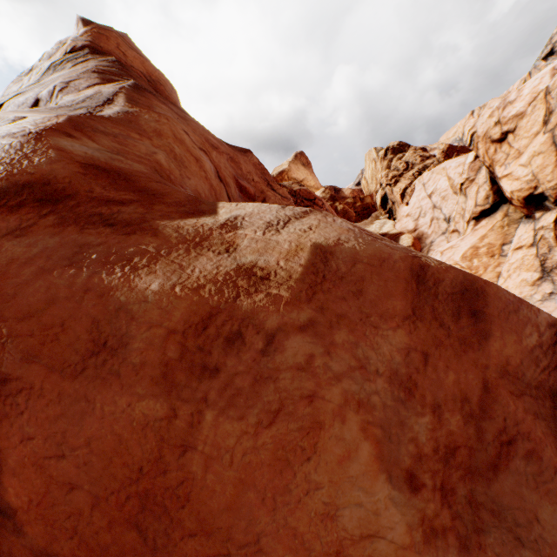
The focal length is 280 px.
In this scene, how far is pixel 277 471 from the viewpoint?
1.75m

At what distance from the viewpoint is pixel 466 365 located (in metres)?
2.49

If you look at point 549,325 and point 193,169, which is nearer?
point 549,325

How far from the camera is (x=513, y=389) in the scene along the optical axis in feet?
8.50

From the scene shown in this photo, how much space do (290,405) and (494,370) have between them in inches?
82.4

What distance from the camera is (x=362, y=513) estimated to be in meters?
1.72

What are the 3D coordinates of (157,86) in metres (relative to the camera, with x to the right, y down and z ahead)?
(-5.93, -9.45, 13.71)

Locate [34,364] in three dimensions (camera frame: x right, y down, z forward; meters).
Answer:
(-1.70, 0.60, 1.94)

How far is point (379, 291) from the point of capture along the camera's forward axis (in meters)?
2.44

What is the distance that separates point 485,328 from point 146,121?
6.40 m

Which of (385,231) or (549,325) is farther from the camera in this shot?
(385,231)

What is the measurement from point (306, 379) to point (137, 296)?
1.41 meters

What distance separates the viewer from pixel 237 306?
6.92 ft

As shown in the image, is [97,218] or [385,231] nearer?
[97,218]

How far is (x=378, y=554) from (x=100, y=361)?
7.09ft

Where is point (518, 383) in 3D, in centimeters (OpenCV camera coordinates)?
(232, 101, 270)

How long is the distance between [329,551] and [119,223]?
2.98m

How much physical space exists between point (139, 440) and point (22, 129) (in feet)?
13.9

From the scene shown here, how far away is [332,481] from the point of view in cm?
175

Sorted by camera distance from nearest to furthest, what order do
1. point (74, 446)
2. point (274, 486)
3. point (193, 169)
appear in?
point (274, 486), point (74, 446), point (193, 169)

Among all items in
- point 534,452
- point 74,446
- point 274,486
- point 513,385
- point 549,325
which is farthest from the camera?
point 549,325

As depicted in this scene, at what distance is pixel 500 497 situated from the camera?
2.18 metres

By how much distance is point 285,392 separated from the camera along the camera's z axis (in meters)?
1.88
